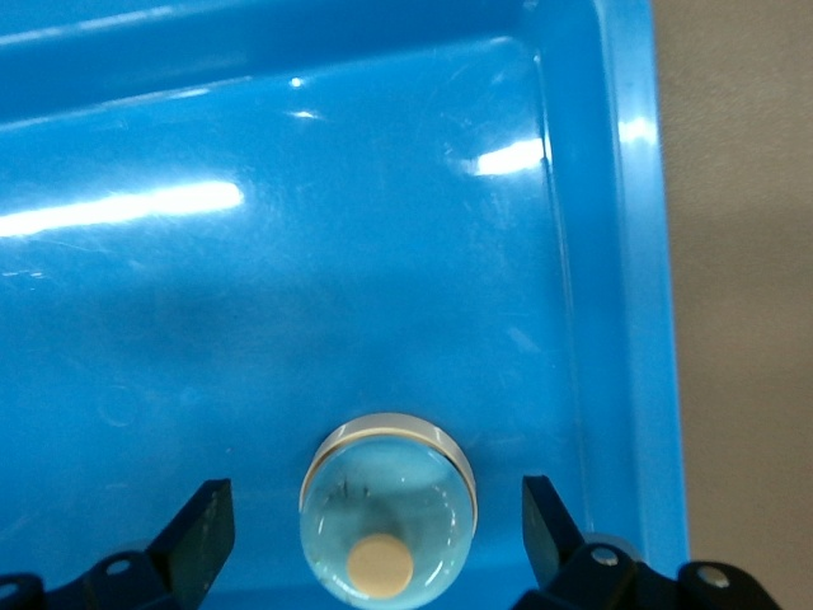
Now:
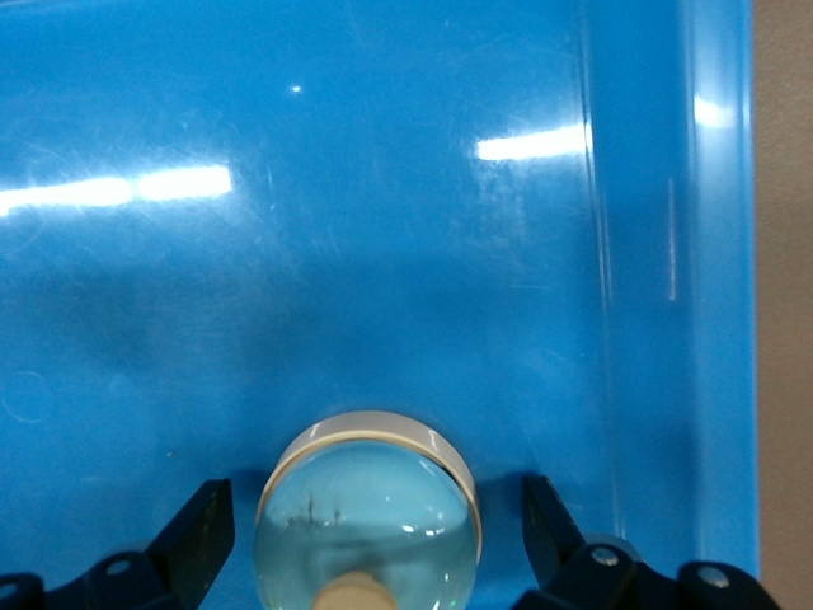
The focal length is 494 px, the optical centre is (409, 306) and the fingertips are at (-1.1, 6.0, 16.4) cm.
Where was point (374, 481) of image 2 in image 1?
[392, 467]
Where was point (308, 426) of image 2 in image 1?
[338, 425]
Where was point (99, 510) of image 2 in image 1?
[174, 497]
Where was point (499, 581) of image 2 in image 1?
[489, 542]
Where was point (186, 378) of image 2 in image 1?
[236, 384]
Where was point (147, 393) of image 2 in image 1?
[208, 399]
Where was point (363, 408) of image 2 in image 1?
[382, 410]
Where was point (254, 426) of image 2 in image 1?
[295, 425]
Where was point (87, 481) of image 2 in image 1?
[165, 475]
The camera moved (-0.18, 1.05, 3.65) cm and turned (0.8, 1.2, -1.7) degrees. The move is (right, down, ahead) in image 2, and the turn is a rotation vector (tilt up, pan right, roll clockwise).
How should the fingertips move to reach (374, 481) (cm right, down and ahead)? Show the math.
In image 1: (392, 467)
Lens distortion: small
With the camera's turn undone = (392, 467) rotated by (-0.8, -1.2, 1.7) degrees = (377, 474)
Parallax in y = 474 − 481 = -7 px, too small to triangulate
Depth ≈ 12.0 cm
Right of the camera = (x − centre x) × depth / focal length = (374 − 409) × 12.0 / 494 = -0.9 cm
Down from the camera = (y − centre y) × depth / focal length = (481 − 306) × 12.0 / 494 = 4.3 cm
Offset = (right, down, depth) − fingertips = (-0.9, 4.3, 12.0) − (-1.1, 6.0, 16.4) = (0.2, -1.7, -4.4) cm
Between the fingers? no
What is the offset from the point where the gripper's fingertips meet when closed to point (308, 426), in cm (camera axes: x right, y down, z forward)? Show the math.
In image 1: (338, 425)
Lens distortion: small
With the camera's turn undone = (338, 425) rotated by (-0.8, -1.2, 1.7) degrees = (324, 430)
Parallax in x = 324 − 308 = 16 px
Pixels from centre = 324 − 409 = -85 px
Depth = (focal length × move right − pixels from centre × move ahead) / parallax = (494 × (-0.18) − (-85) × 3.65) / 16 = (-88.92 − (-310.25)) / 16 = 221.33 / 16 = 13.8 cm
Right of the camera = (x − centre x) × depth / focal length = (308 − 409) × 13.8 / 494 = -2.8 cm
Down from the camera = (y − centre y) × depth / focal length = (426 − 306) × 13.8 / 494 = 3.4 cm
Offset = (right, down, depth) − fingertips = (-2.8, 3.4, 13.8) − (-1.1, 6.0, 16.4) = (-1.7, -2.6, -2.6) cm
Between the fingers? no
